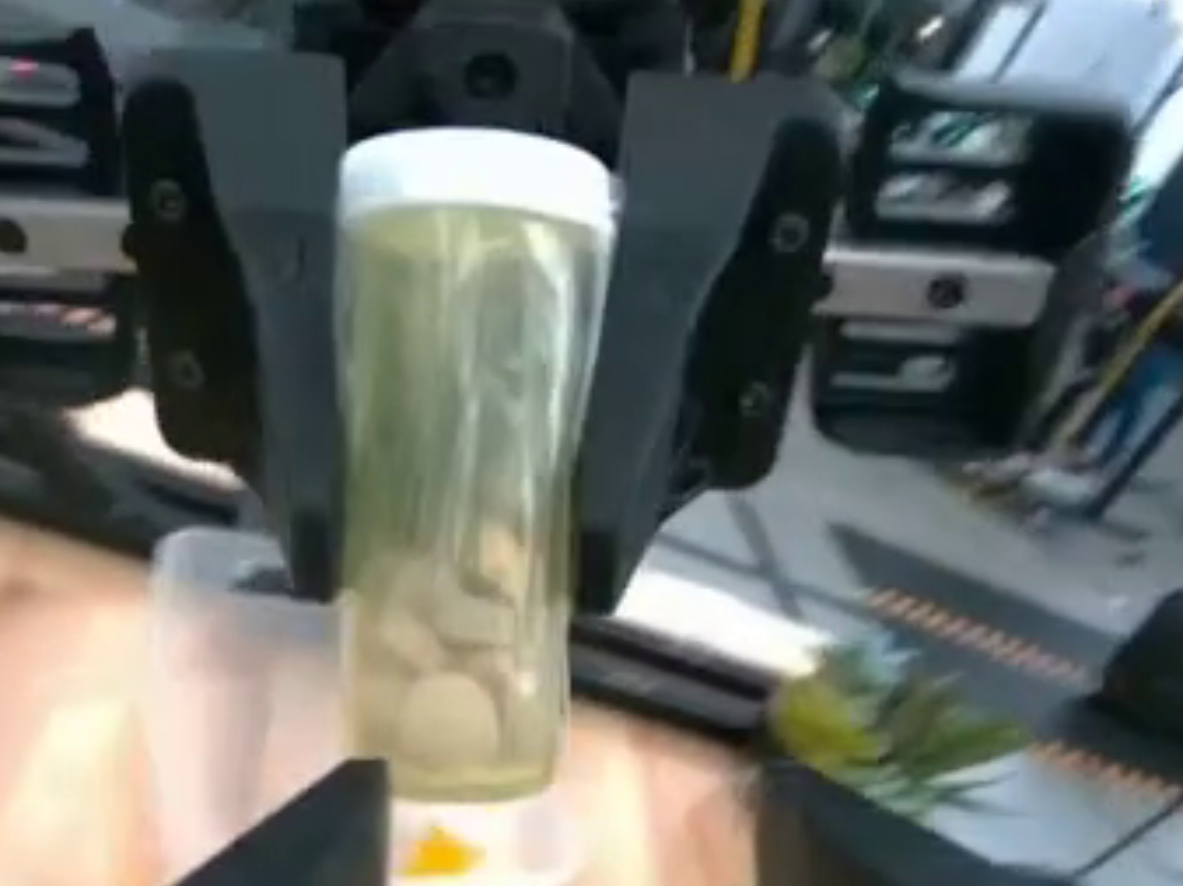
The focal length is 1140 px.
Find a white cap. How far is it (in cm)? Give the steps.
Position in the image: (512, 169)
Opposite edges: (341, 171), (613, 185)
Size in the image = sqrt((613 - 341)^2 + (185 - 171)^2) = 272 px
Real size: about 2.7 cm
Depth = focal length * real size / size in the image = 1140 * 2.7 / 272 = 11.3 cm
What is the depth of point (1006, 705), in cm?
298.3
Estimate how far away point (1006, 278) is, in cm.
17.1
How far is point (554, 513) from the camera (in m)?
0.110
